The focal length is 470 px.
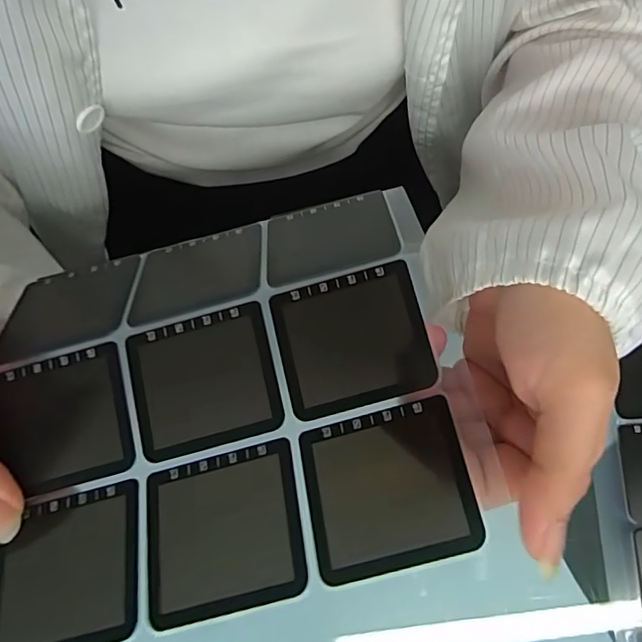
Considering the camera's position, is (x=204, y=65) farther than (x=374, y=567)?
Yes

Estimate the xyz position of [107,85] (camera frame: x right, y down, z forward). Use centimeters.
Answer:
(-10.8, -12.3, 24.9)

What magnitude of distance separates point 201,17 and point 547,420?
0.762ft

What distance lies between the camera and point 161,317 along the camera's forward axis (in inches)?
7.92

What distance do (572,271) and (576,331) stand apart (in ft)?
0.067

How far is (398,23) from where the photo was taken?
8.97 inches

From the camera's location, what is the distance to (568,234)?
0.152 metres

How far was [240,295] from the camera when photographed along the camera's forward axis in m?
0.195

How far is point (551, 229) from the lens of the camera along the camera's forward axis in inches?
6.15

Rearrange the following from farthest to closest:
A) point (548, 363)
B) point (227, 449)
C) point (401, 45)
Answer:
point (401, 45)
point (227, 449)
point (548, 363)

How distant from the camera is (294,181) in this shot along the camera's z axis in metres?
0.467

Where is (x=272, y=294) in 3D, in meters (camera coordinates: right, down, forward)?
(-0.017, -0.011, 0.191)

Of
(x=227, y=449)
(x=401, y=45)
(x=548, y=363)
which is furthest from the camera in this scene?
(x=401, y=45)

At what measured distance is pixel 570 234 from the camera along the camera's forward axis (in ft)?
0.498

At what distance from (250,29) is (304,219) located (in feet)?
0.325

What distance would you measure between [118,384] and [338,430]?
0.088 m

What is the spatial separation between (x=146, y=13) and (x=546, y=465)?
0.253 metres

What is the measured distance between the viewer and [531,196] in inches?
7.67

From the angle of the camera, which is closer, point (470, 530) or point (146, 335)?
point (470, 530)

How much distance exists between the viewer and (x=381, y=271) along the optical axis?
182 millimetres

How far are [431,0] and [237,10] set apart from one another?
0.303ft

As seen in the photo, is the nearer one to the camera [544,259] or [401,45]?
[544,259]

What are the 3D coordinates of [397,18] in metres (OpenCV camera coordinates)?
(0.040, -0.154, 0.225)
